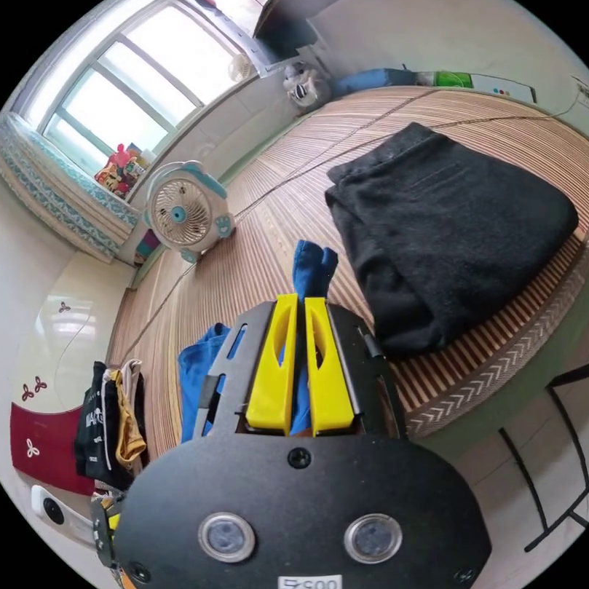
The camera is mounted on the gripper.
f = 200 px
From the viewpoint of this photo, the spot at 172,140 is 103 centimetres away.
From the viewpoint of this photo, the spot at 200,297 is 53 centimetres away.
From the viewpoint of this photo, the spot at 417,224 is 21 centimetres away.
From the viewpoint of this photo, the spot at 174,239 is 60 centimetres away.
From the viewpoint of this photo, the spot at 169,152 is 108 centimetres away.
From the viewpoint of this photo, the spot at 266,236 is 47 centimetres away.
